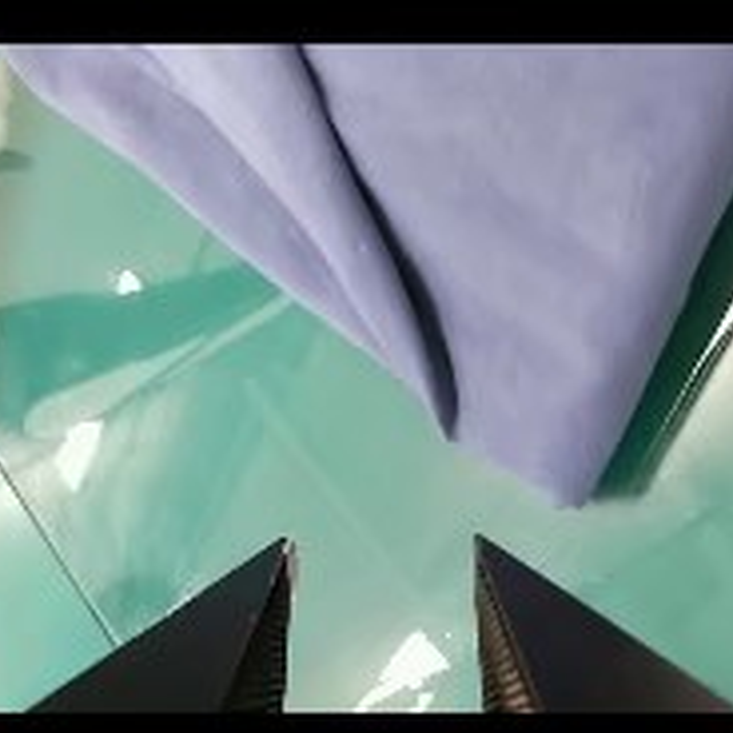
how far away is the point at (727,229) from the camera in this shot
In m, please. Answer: 0.22
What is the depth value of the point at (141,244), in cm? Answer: 39
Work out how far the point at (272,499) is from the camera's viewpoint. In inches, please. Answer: 14
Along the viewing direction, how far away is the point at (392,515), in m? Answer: 0.31
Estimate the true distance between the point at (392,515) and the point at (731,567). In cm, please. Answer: 12
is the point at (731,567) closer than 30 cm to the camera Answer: yes
